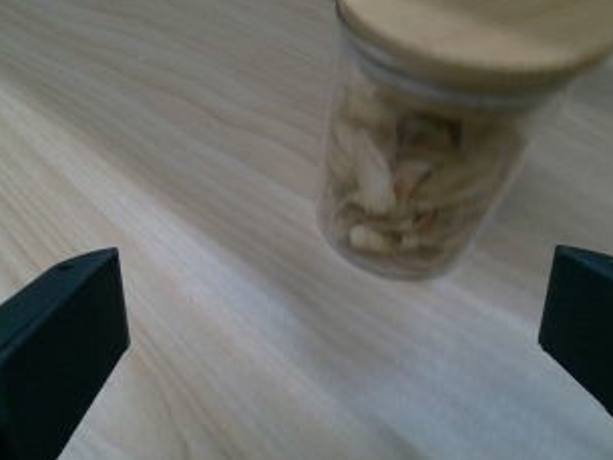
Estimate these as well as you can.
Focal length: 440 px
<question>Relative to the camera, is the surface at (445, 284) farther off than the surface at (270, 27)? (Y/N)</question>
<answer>N</answer>
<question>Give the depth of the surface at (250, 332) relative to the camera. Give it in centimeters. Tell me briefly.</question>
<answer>Estimated at 15.0 cm.</answer>
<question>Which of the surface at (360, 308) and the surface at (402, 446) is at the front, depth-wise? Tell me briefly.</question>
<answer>The surface at (402, 446), by the look of it.</answer>
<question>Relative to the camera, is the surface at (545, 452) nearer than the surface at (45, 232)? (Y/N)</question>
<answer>Y</answer>
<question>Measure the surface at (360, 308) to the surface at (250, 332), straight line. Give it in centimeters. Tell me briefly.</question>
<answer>4.0 cm or so.</answer>
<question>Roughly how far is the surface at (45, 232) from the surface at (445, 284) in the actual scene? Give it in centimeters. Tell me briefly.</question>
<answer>~15.7 cm</answer>
